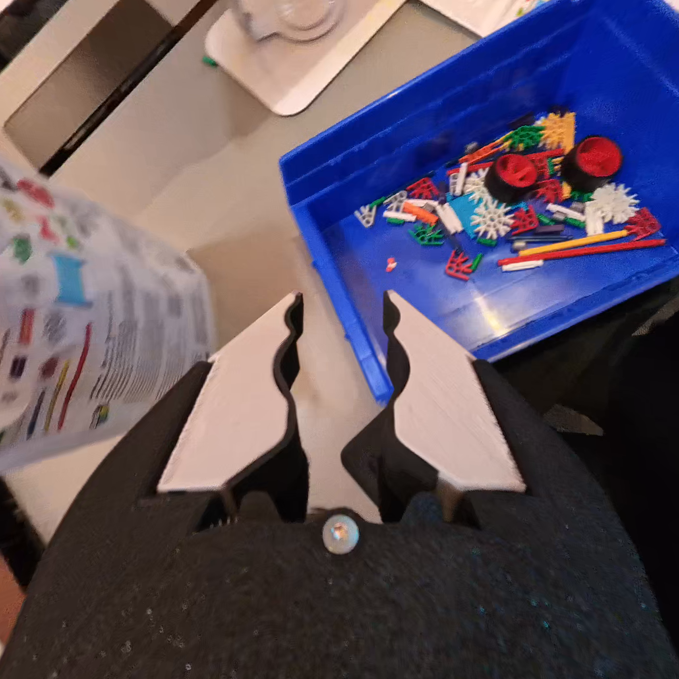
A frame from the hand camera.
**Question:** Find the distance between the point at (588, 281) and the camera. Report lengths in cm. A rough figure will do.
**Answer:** Looks like 28 cm.

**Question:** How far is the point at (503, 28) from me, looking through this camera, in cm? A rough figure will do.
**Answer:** The depth is 23 cm.

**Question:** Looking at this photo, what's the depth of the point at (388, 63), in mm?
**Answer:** 345 mm from the camera.

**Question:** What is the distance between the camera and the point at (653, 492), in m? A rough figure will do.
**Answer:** Roughly 0.26 m.

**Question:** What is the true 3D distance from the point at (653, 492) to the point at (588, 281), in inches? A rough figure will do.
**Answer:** Straight line: 7 in.

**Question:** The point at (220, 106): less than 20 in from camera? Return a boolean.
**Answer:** true

